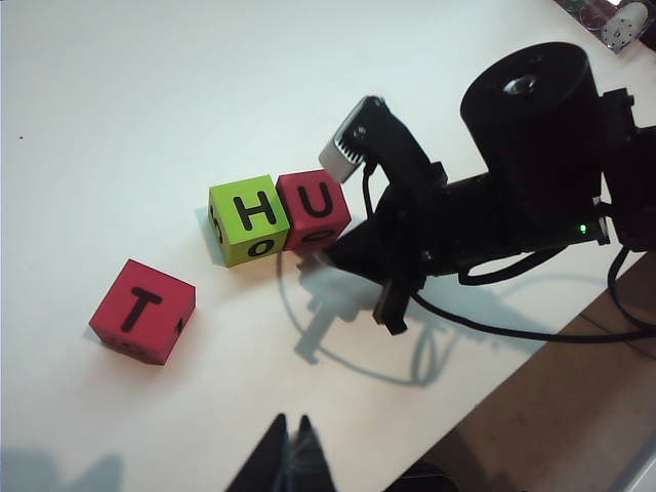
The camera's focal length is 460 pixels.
Of the table @ (155,103) and the point at (589,146), the more distant from the viewpoint is the table @ (155,103).
The point at (538,241) lies at roughly 28 cm from the camera.
Relative to the camera, the point at (344,417) sits at a depth of 37 cm.
Between the point at (572,390) and the point at (561,207), the lens is nearest to the point at (561,207).
Measured point to point, the table @ (155,103) and the point at (344,417) are 33 cm apart.
